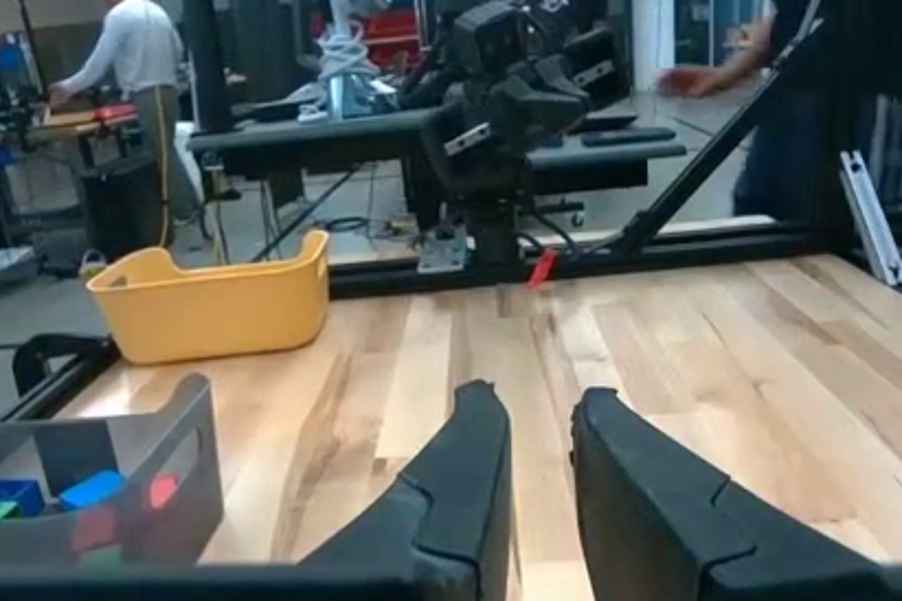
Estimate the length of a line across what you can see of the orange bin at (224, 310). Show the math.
Real span: about 19.4 cm
Edges: (102, 311), (329, 287)
Apparent span = sqrt((329 - 102)^2 + (311 - 287)^2) = 228 px
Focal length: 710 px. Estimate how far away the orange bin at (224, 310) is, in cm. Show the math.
Depth = focal length * real span / apparent span = 710 * 19.4 / 228 = 60.4 cm
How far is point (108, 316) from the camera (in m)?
0.614
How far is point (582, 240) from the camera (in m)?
0.847
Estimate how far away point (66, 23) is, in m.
4.889
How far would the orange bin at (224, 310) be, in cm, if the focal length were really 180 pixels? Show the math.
Depth = focal length * real span / apparent span = 180 * 19.4 / 228 = 15.3 cm
